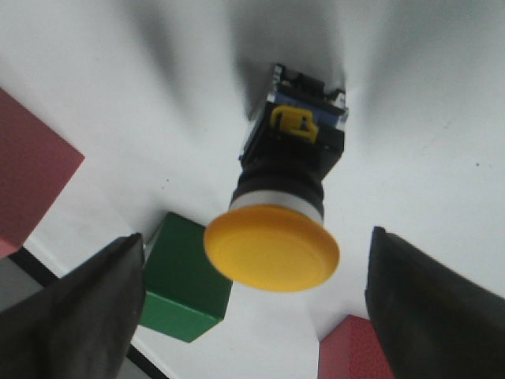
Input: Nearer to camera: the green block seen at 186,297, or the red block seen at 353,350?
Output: the green block
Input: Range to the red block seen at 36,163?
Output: 184mm
